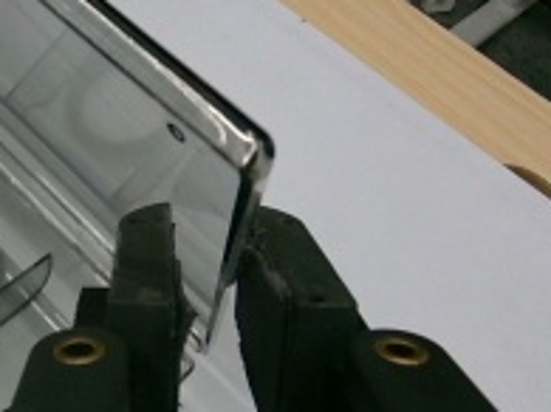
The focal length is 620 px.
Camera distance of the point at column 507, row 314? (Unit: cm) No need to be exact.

28 cm

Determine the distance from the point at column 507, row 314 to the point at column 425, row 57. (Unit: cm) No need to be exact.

18 cm

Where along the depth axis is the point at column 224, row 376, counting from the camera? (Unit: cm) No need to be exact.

22 cm

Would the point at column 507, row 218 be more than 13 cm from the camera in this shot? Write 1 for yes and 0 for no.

1

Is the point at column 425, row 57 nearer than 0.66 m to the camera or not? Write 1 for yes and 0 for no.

1

